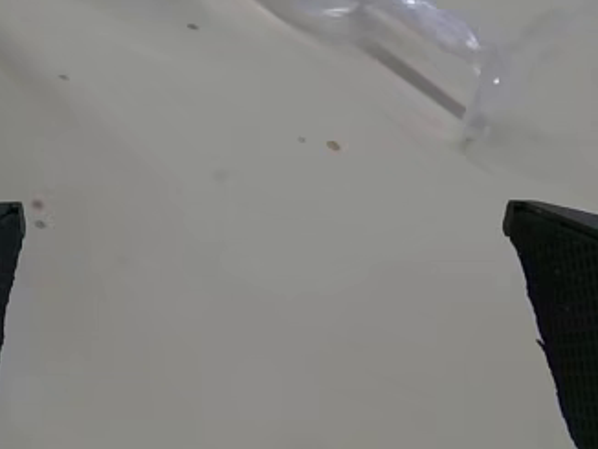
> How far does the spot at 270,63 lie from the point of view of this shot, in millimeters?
around 327 mm
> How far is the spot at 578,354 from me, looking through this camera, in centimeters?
around 9.2 cm
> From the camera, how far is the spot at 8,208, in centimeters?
around 9.3 cm
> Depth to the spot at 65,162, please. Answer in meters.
around 0.224 m
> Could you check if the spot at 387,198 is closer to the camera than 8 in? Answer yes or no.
no
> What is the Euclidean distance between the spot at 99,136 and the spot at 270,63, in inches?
around 4.4 in
